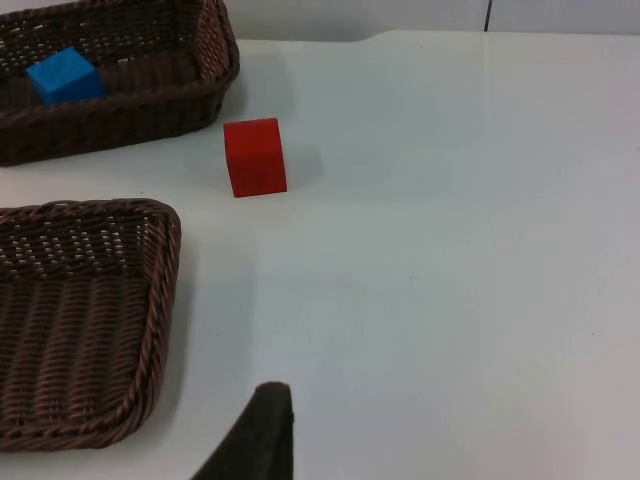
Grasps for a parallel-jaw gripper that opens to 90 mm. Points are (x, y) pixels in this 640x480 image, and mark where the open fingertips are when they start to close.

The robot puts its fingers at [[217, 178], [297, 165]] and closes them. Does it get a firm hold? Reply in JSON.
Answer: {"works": true}

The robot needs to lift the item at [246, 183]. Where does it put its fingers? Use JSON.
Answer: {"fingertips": [[217, 167], [294, 158]]}

